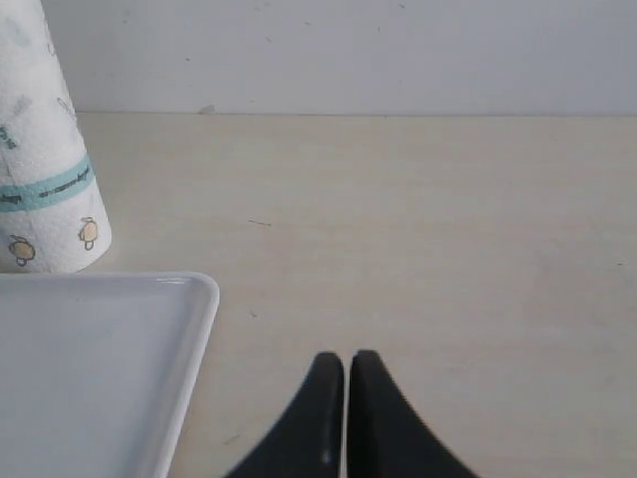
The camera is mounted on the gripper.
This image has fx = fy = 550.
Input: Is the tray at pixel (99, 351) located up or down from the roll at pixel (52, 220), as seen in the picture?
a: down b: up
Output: a: down
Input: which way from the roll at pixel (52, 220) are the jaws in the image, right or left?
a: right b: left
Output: a: right
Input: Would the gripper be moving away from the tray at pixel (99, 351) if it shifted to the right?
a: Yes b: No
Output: a: Yes
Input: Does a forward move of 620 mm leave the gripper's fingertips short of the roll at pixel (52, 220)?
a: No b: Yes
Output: a: No
